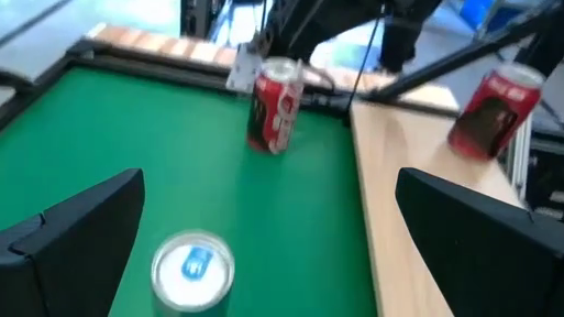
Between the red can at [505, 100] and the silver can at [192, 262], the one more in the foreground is the silver can.
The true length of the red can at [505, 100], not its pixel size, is 0.137 m.
